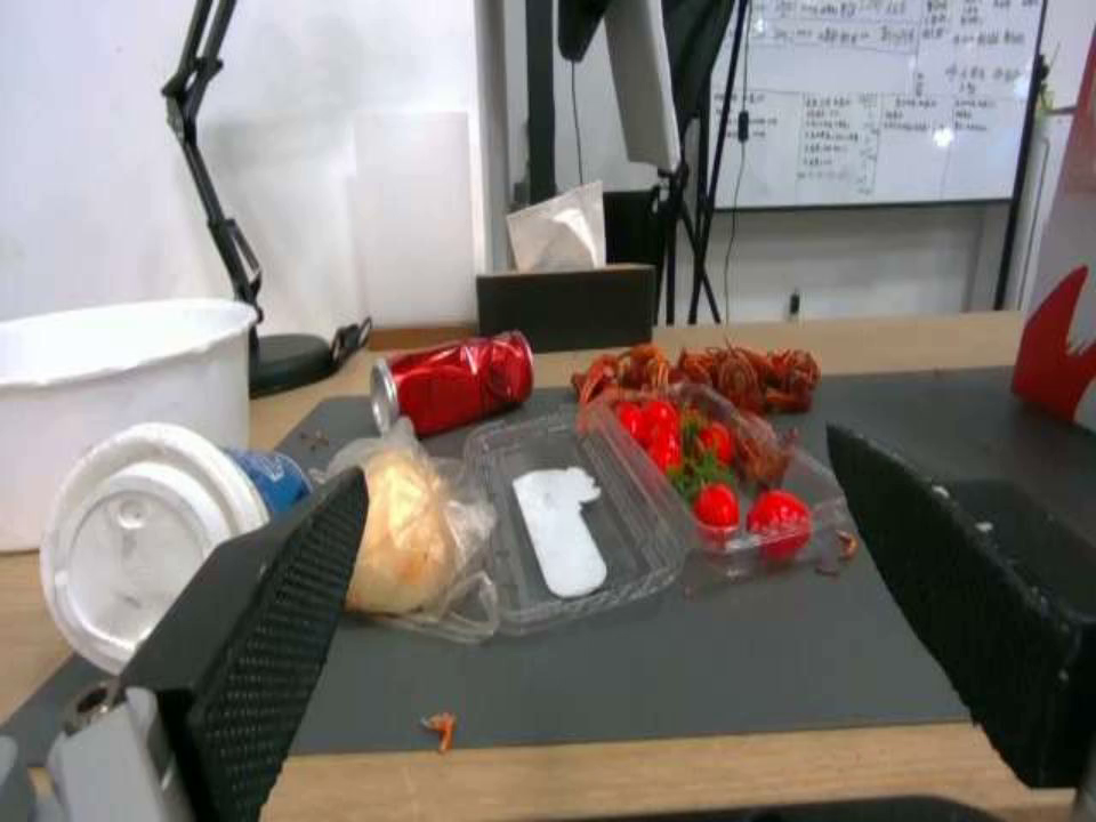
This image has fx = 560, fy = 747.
The physical length of the red soda can at (x=446, y=386) comes to roughly 14.6 cm.
The distance separating the plastic-wrapped bun at (x=405, y=566) and the red soda can at (x=446, y=386) is roughly 22.5 cm.
The distance between the lens and the plastic-wrapped bun at (x=405, y=566) is 27.5 cm.
